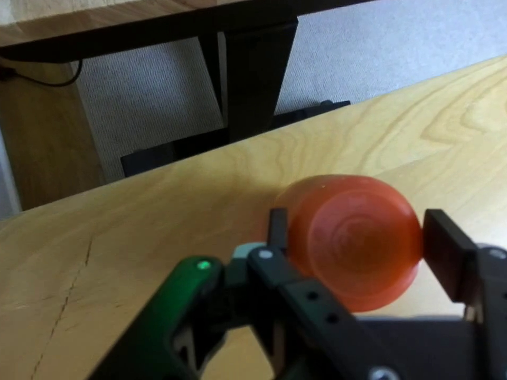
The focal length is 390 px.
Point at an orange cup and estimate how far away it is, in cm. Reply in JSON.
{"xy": [354, 233], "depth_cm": 15.9}
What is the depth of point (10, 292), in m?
0.275
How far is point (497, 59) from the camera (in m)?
0.361
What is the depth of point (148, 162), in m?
0.970
